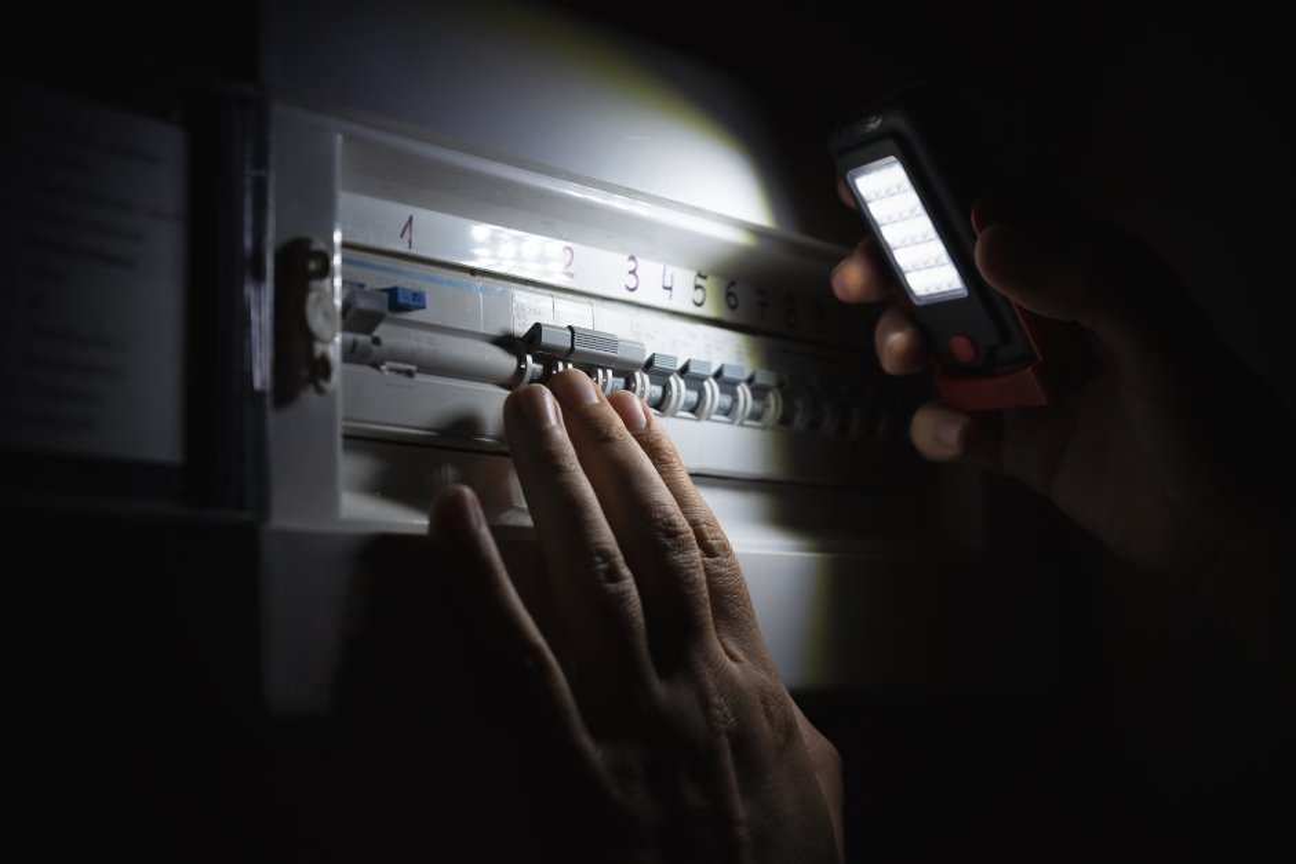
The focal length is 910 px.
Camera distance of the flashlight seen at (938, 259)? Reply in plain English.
It's about 0.336m away.
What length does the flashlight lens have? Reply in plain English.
It comes to about 0.058m.
